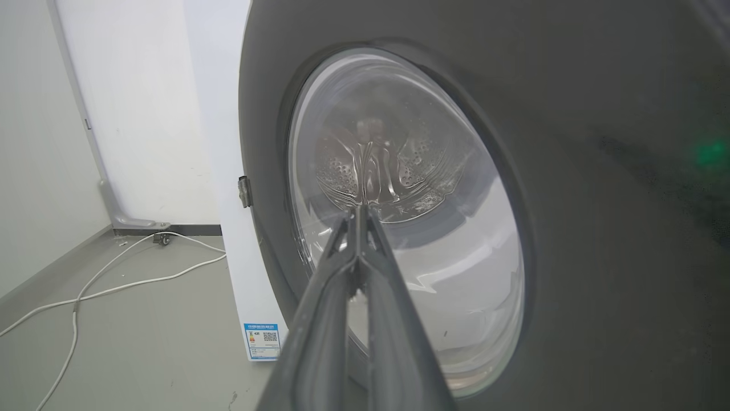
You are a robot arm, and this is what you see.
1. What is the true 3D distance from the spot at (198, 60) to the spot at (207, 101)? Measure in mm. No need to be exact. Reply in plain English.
approx 55mm
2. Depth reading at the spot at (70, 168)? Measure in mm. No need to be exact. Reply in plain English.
Looks like 904mm.
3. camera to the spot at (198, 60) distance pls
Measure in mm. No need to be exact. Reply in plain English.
It's roughly 372mm from the lens.
